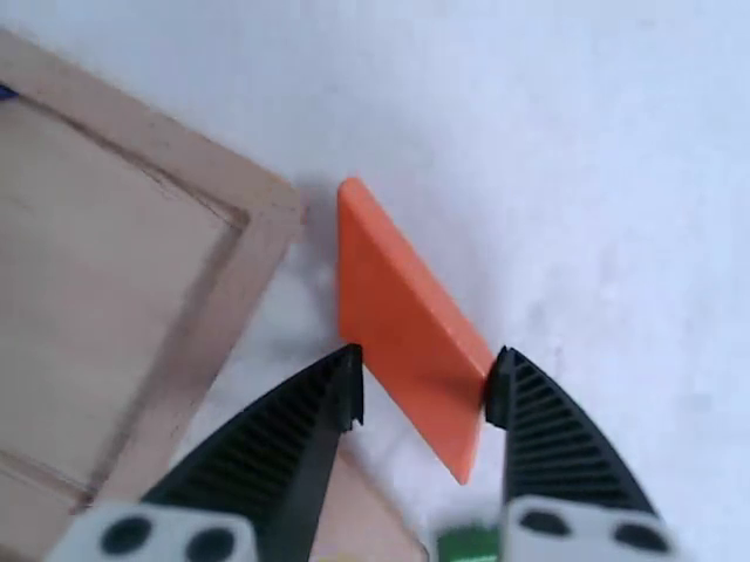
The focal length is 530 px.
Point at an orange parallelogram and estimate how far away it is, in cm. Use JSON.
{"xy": [425, 351], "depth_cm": 11.3}
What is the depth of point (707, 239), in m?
0.124
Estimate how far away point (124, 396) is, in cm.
12.0
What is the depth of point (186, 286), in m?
0.115
